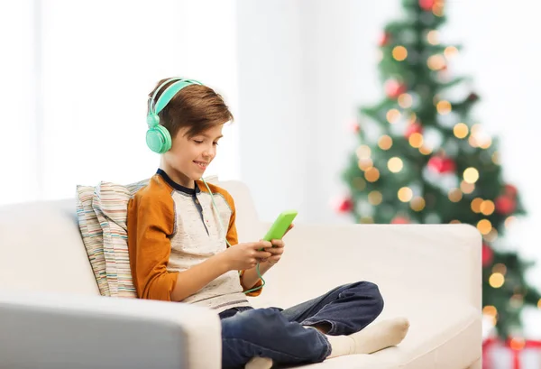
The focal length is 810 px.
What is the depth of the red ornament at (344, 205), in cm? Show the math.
Edges: (336, 208), (353, 208)
Physical size ≈ 8.3 cm
Size in the image = 353 - 336 = 17 px
Depth = focal length · physical size / size in the image = 810 · 8.3 / 17 = 395.5 cm
